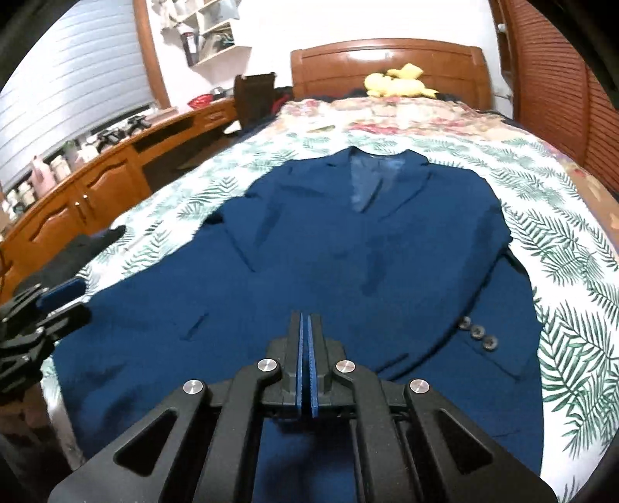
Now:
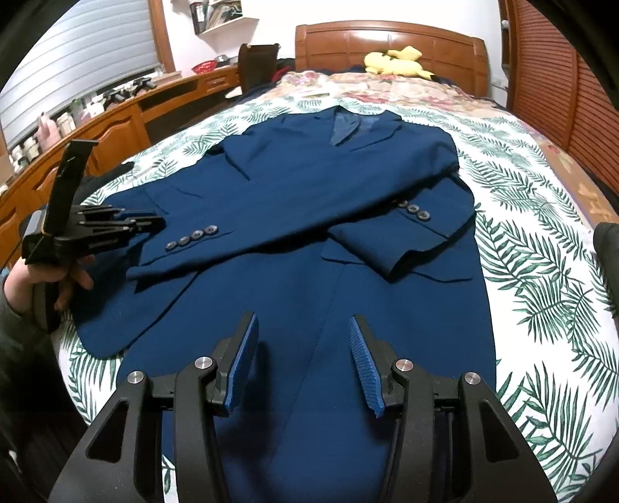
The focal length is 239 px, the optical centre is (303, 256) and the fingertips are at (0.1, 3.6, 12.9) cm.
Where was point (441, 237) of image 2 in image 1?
[510, 378]
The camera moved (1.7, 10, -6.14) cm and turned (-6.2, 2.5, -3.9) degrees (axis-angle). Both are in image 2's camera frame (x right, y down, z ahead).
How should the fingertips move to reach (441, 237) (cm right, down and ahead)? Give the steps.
Match in image 1: (510, 378)
Lens distortion: too large to triangulate
Estimated depth ≈ 18.2 cm
Right of the camera ≈ 12.0 cm
Down from the camera ≈ -1.7 cm
Offset = (right, down, depth) − fingertips = (12.0, -1.7, 18.2) − (0.1, 3.6, 12.9) = (11.9, -5.3, 5.3) cm
Would the fingertips close on that exact spot? no
